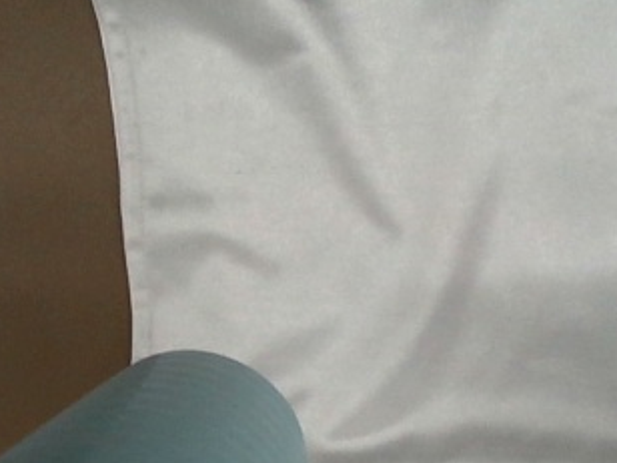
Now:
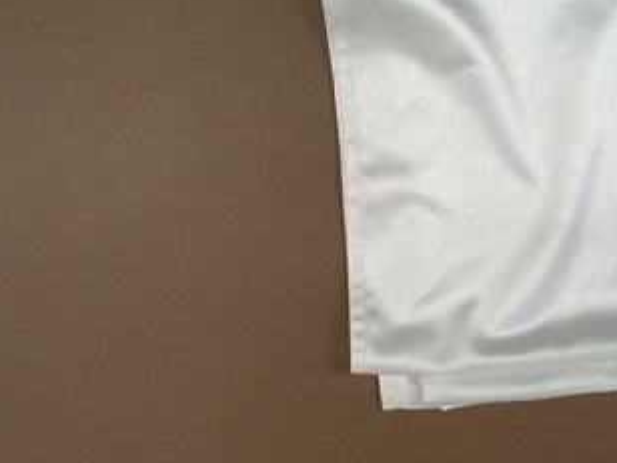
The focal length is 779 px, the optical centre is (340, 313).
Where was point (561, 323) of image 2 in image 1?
[428, 436]
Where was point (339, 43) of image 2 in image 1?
[108, 12]
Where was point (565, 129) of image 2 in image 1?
[443, 153]
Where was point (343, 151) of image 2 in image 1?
[122, 170]
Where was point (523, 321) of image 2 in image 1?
[374, 428]
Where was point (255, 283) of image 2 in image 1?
[9, 346]
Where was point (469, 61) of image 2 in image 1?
[295, 45]
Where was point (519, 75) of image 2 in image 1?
[375, 69]
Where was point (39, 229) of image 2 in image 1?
out of view
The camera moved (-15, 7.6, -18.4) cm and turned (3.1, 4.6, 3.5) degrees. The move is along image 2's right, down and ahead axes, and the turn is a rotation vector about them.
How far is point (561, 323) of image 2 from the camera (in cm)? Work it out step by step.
Match in image 1: (428, 436)
Lens distortion: small
Without the rotation = (428, 436) rotated by (-3.1, -4.6, -3.5) degrees = (374, 475)
Parallax in x = 374 - 561 = -187 px
Pixels from centre = 374 - 340 = 34 px
Depth = (focal length * move right - pixels from centre * move ahead) / parallax = (779 * (-15) - 34 * (-18.4)) / (-187) = (-11685 - (-625.6)) / (-187) = -11059.4 / (-187) = 59.1 cm
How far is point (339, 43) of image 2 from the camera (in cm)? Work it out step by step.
Match in image 1: (108, 12)
Lens distortion: small
Without the rotation = (108, 12) rotated by (-3.1, -4.6, -3.5) degrees = (26, 68)
Parallax in x = 26 - 339 = -313 px
Pixels from centre = 26 - 340 = -314 px
Depth = (focal length * move right - pixels from centre * move ahead) / parallax = (779 * (-15) - (-314) * (-18.4)) / (-313) = (-11685 - 5777.6) / (-313) = -17462.6 / (-313) = 55.8 cm
